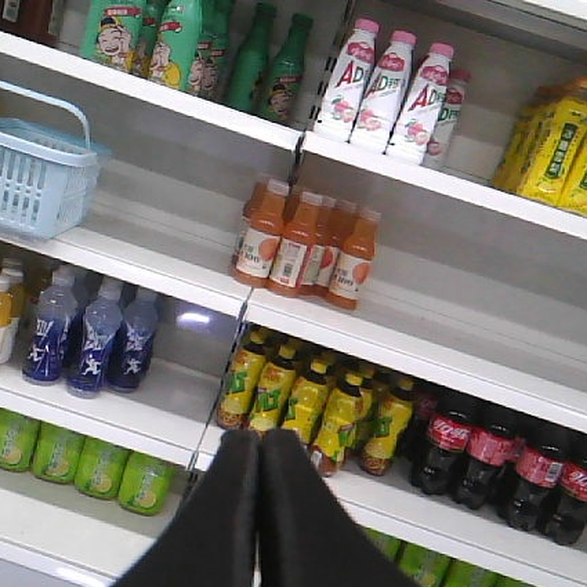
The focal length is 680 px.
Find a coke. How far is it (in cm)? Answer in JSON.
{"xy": [450, 427], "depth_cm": 131.2}
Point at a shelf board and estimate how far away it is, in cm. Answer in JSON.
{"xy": [159, 420], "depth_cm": 129.8}
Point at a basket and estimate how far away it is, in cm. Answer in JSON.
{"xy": [31, 176], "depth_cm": 107.6}
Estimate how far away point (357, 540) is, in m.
0.082
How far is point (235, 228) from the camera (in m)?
1.470
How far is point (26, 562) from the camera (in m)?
1.237
